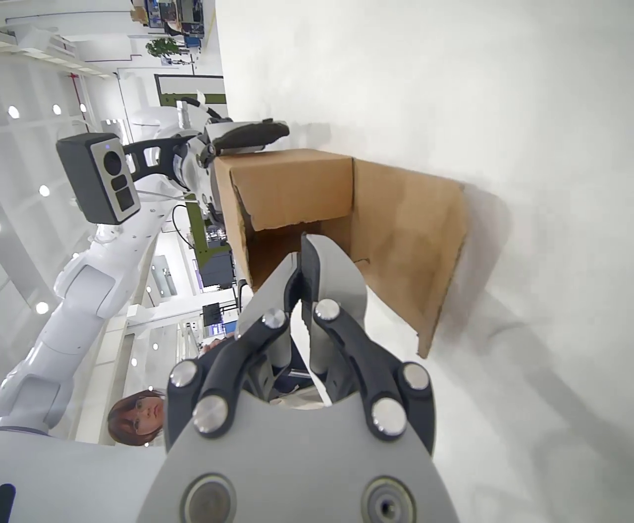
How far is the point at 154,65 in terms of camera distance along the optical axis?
16.374 feet

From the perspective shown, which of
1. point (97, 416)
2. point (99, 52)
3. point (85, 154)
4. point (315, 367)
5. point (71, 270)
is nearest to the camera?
point (315, 367)

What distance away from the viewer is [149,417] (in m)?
0.830

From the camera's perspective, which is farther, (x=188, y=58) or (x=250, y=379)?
(x=188, y=58)

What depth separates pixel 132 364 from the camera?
15.627ft

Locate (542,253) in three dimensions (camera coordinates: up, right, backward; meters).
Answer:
(-0.002, 0.075, -0.069)

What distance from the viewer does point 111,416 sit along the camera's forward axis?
77.7cm

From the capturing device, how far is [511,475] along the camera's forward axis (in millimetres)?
88

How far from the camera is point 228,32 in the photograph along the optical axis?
15.55 inches

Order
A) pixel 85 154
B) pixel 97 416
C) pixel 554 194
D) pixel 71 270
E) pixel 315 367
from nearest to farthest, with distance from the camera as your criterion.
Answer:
pixel 554 194 < pixel 315 367 < pixel 85 154 < pixel 71 270 < pixel 97 416

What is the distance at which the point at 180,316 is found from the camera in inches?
226.78

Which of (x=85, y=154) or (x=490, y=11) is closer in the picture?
(x=490, y=11)

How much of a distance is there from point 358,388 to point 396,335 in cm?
10.2

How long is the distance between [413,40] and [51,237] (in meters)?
6.670

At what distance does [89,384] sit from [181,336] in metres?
1.954

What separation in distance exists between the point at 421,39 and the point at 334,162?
7.2 centimetres

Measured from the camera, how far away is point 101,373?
4135mm

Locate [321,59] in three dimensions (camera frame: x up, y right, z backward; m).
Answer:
(0.134, 0.009, -0.163)

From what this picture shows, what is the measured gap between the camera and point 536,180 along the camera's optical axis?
0.067m

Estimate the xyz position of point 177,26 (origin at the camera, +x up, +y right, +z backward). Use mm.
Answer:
(3873, -2319, -3876)

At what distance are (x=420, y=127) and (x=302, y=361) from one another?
0.829 meters

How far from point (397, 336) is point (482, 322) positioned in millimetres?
65

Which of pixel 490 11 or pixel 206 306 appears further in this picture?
pixel 206 306
